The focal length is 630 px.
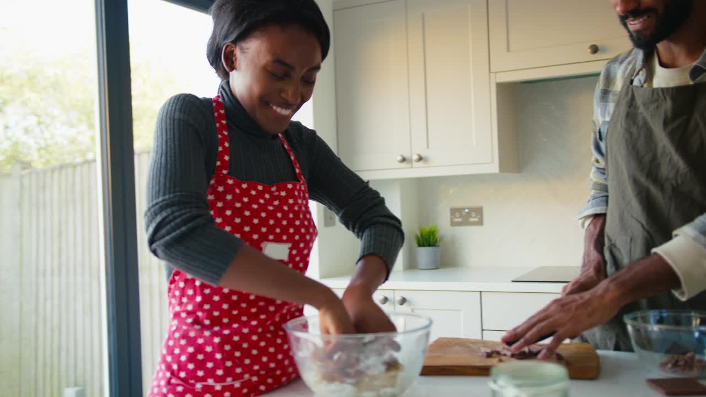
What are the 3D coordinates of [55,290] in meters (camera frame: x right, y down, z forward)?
(-0.90, 0.28, 1.93)

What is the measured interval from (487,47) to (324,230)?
3.47ft

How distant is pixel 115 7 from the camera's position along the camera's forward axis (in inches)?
82.6

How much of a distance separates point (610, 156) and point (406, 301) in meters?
1.35

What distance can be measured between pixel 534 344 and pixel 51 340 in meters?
1.49

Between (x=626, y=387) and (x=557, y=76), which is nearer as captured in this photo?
(x=626, y=387)

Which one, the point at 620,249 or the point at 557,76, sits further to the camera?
the point at 557,76

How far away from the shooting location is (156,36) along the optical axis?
230 centimetres

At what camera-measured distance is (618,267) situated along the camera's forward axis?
4.28ft

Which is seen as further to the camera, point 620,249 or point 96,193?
point 96,193

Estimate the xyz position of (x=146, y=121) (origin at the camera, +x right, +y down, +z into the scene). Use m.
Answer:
(-0.73, -0.27, 2.23)

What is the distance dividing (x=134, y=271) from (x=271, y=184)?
1196 mm

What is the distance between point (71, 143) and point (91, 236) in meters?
0.30

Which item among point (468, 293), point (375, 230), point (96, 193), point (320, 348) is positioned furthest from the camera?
point (468, 293)

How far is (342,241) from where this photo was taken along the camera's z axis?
2.99 metres

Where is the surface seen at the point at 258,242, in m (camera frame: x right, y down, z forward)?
(-0.16, 0.07, 1.05)

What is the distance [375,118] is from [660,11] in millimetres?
1669

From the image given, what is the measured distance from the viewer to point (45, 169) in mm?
1876

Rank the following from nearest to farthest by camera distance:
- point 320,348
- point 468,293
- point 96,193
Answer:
1. point 320,348
2. point 96,193
3. point 468,293

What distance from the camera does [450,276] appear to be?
2668mm

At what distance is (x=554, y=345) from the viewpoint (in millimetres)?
1021

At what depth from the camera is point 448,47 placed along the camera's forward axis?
8.88 feet

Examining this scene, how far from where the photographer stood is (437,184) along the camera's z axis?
311 cm
